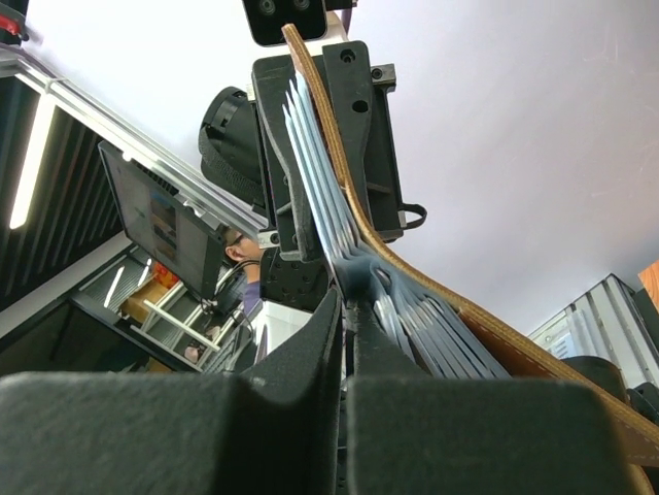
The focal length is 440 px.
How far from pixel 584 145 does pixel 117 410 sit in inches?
25.26

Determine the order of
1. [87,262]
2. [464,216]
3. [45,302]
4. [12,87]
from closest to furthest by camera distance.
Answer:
1. [464,216]
2. [12,87]
3. [45,302]
4. [87,262]

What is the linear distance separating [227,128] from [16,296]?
4.413 m

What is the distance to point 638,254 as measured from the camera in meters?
0.595

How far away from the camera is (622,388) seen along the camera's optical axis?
0.354 meters

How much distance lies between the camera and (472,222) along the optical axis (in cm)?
64.7

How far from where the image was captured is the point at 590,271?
2.065ft

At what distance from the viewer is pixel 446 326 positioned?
11.8 cm

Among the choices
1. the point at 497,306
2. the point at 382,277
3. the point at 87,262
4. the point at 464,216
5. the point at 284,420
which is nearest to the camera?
the point at 284,420

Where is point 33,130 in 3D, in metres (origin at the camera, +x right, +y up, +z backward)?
(-1.709, 0.679, -2.700)

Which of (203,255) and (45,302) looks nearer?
(203,255)

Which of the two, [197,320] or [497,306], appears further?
[197,320]

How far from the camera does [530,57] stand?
52.2cm

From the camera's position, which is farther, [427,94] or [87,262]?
[87,262]

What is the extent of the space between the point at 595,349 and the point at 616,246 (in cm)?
15.3

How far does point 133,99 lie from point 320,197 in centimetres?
69.2

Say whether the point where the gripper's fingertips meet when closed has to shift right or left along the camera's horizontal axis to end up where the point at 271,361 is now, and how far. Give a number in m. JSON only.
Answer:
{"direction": "left", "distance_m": 0.018}

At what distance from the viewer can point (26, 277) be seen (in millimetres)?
3891

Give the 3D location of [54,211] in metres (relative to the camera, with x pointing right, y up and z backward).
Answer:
(-2.174, 0.283, -3.687)

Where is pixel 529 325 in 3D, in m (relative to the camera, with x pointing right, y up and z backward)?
(0.330, -0.128, -0.703)

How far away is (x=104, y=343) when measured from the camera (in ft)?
14.744

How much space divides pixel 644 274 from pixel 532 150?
22.7cm

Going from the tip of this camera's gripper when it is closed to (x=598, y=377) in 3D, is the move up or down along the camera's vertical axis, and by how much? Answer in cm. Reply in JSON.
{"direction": "down", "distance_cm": 9.3}

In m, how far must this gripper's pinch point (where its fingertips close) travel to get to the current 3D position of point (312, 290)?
0.205

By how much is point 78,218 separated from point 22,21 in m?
3.835

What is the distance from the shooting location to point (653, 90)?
0.497 metres

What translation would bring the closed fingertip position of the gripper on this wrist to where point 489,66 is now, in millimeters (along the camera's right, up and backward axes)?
(196, 247, -392)
